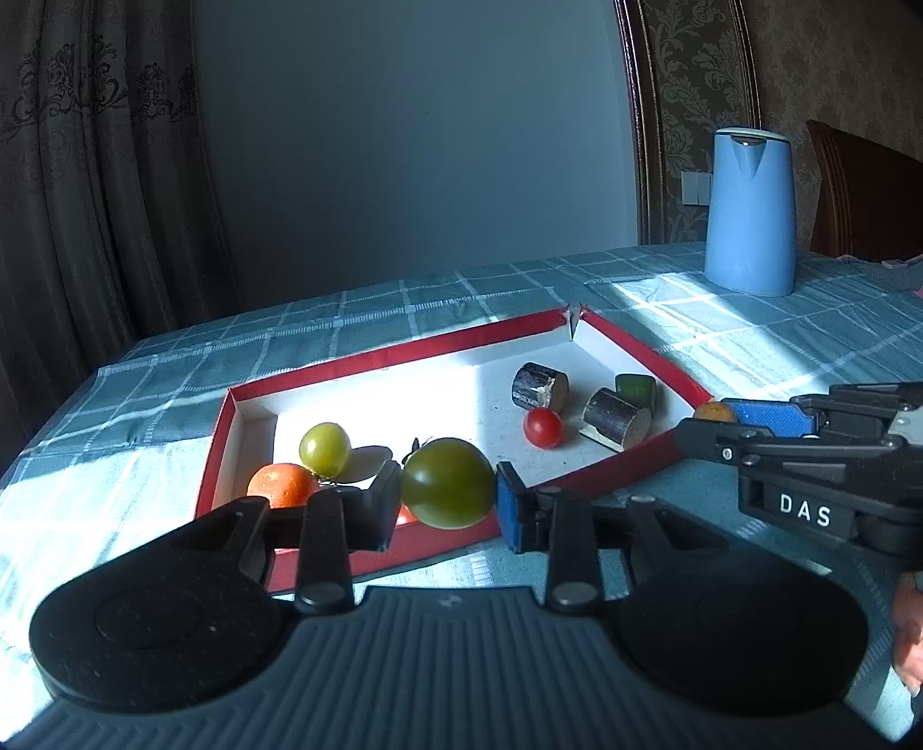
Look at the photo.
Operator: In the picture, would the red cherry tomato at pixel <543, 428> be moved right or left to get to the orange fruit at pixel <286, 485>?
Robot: left
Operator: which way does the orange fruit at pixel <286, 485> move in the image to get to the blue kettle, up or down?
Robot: up
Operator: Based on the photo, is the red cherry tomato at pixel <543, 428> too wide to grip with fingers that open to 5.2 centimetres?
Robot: No.
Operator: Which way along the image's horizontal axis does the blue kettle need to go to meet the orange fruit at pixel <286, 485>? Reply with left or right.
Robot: left
